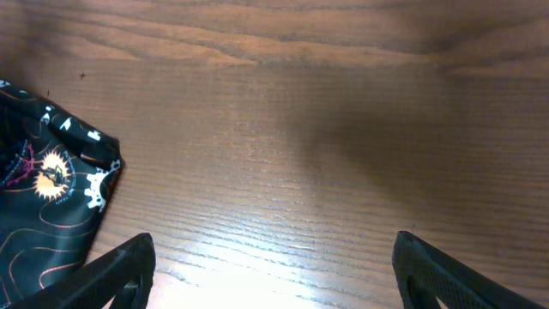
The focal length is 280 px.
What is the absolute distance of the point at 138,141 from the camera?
23.4 cm

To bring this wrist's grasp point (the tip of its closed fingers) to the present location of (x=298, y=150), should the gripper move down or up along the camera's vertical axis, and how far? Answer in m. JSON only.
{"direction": "up", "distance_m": 0.037}

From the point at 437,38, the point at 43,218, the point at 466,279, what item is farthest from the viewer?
the point at 43,218

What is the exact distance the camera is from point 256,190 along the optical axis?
0.210 meters

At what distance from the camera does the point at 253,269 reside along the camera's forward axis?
203 mm

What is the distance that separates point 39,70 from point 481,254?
0.394 meters

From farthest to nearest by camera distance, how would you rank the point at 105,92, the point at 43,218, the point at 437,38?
the point at 105,92
the point at 43,218
the point at 437,38

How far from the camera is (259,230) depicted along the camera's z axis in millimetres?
205

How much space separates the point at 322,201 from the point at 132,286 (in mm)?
140

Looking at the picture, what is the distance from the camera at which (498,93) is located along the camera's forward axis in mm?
187

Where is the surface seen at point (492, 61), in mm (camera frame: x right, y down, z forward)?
(152, -63, 190)

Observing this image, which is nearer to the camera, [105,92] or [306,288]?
[306,288]

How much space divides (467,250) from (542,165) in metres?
0.072

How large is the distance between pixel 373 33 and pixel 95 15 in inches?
9.86

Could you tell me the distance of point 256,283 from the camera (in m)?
0.201

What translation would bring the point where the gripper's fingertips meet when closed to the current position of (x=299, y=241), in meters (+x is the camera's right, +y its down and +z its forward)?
(0.020, 0.028, 0.104)

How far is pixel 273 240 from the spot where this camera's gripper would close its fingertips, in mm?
112

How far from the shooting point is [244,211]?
209 millimetres

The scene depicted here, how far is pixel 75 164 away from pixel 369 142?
0.754ft

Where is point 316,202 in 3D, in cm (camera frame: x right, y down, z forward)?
(3.2, 3.5, 20.0)

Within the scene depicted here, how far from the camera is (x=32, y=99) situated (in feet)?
0.825

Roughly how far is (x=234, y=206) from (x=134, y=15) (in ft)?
0.643

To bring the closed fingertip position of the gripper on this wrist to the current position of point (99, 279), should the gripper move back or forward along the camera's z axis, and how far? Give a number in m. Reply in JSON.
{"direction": "back", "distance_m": 0.027}

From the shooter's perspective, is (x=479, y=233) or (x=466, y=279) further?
(x=479, y=233)

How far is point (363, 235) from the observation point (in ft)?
0.629

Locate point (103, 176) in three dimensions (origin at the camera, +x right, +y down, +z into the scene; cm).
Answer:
(-13.5, 1.9, 22.2)
